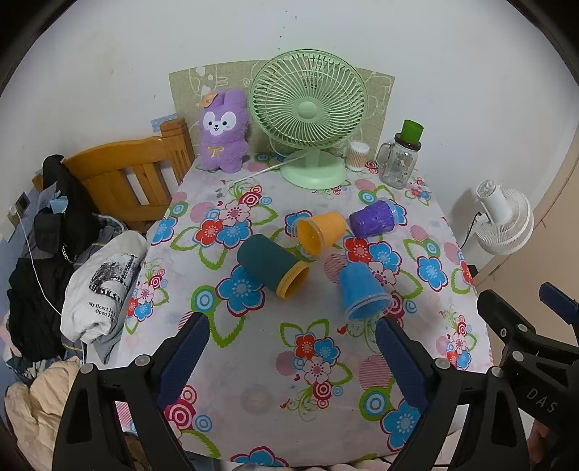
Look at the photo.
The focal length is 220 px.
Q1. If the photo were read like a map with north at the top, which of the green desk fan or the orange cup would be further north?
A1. the green desk fan

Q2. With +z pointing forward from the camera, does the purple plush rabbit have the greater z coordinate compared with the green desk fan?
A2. yes

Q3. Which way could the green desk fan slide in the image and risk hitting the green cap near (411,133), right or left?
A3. right

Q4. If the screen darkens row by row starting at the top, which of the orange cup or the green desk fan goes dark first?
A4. the green desk fan

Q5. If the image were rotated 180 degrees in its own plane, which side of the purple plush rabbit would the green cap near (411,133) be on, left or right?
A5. left

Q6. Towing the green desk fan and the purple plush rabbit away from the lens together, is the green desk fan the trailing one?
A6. yes

